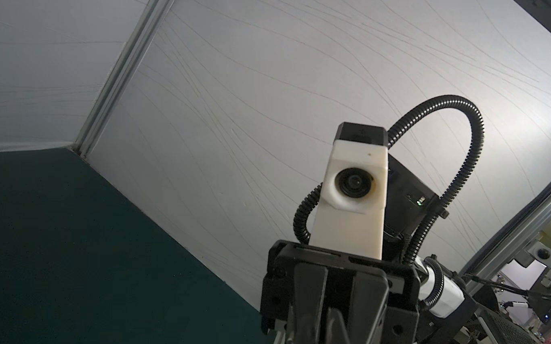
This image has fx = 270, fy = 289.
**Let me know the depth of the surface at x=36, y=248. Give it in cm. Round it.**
55 cm

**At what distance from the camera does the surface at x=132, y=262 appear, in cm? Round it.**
64 cm

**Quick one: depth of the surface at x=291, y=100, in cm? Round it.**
69 cm

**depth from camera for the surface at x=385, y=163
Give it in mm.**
137 mm

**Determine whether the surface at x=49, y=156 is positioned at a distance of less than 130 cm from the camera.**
Yep

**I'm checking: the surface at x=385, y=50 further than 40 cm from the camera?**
Yep

